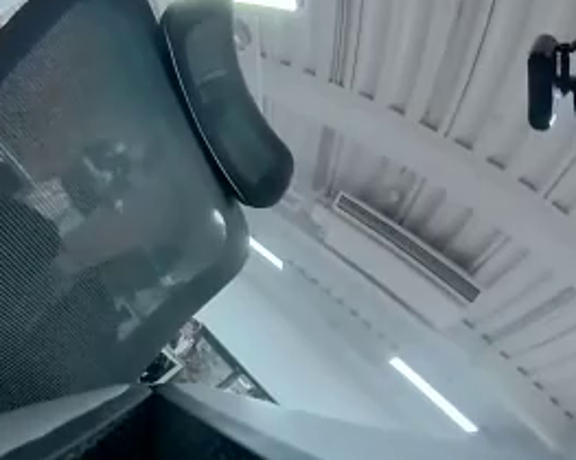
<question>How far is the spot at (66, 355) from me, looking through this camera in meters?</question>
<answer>0.30</answer>
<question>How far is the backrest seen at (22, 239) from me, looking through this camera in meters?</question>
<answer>0.23</answer>
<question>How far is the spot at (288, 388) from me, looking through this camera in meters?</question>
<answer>3.97</answer>
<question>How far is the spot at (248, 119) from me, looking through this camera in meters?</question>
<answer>0.50</answer>
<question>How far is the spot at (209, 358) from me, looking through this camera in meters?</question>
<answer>4.15</answer>
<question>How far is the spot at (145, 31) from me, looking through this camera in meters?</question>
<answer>0.31</answer>
